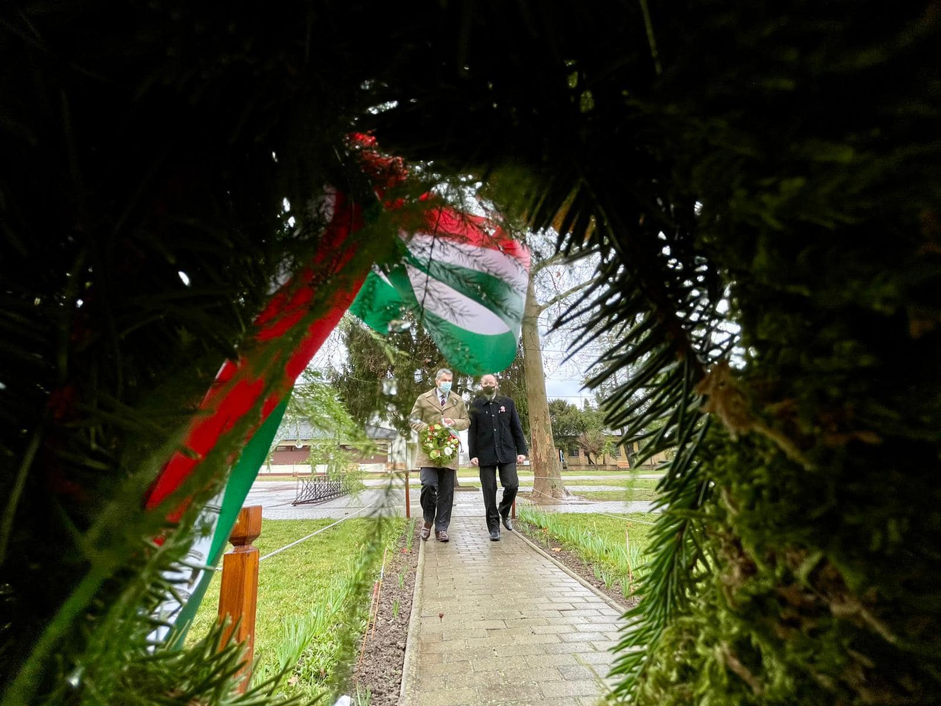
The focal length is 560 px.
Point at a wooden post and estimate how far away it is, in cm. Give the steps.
Pixel: (242, 583)
Edge pixels: (240, 691), (244, 508)
Size in the image = sqrt((244 - 240)^2 + (691 - 508)^2) = 183 px
Actual size: about 78.7 cm
Distance = focal length * actual size / size in the image = 560 * 78.7 / 183 = 240.8 cm
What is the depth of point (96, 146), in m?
1.42
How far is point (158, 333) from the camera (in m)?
1.43
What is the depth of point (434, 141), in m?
1.41
